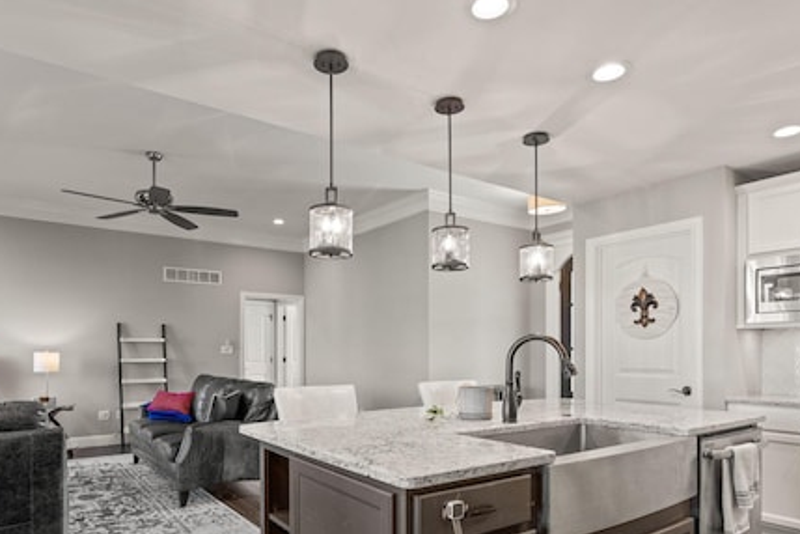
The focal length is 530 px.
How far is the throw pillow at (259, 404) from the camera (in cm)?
439.5
